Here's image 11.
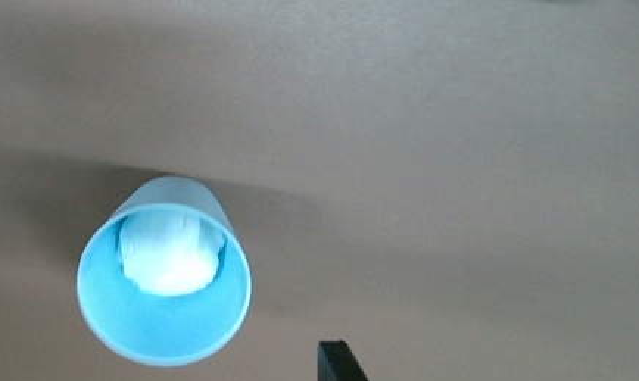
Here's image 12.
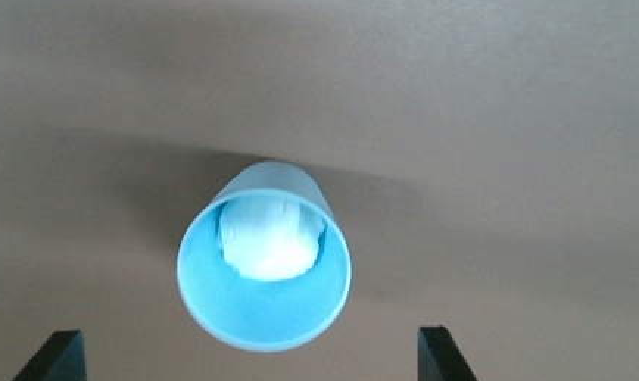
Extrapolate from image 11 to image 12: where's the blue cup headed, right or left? right
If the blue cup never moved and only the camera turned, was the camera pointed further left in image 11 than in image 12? no
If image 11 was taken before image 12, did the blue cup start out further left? yes
